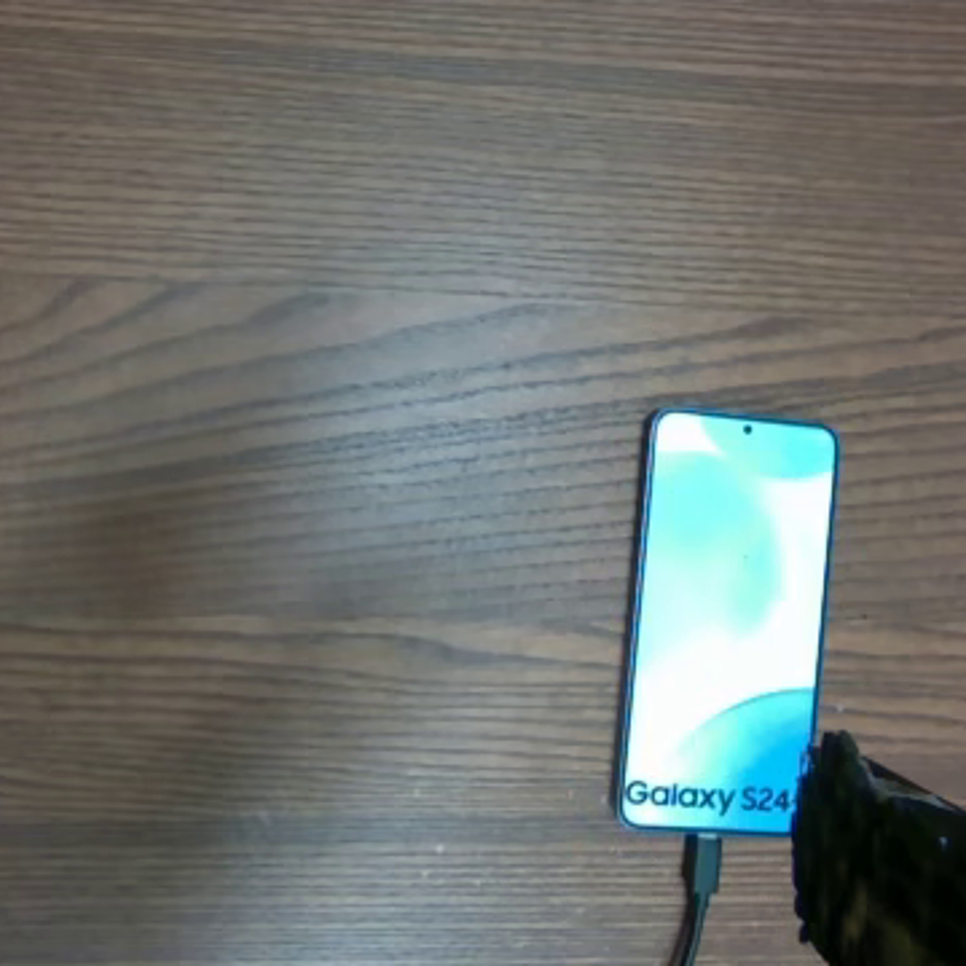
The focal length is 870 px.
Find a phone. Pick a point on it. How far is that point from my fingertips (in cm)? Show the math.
Where the fingertips would meet: at (388, 793), depth ≈ 9.5 cm
Phone: at (731, 572), depth ≈ 33.0 cm
Ahead = object depth − fingertip depth = 33.0 − 9.5 = 23.5 cm
Right of the fingertips ≈ 12.8 cm
Down from the fingertips ≈ 0.0 cm
Distance = √(ahead² + right² + down²) = √(23.5² + 12.8² + 0.0²) = 26.8 cm
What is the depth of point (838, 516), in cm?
34.4
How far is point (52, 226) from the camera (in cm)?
31.2
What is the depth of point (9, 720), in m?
0.309
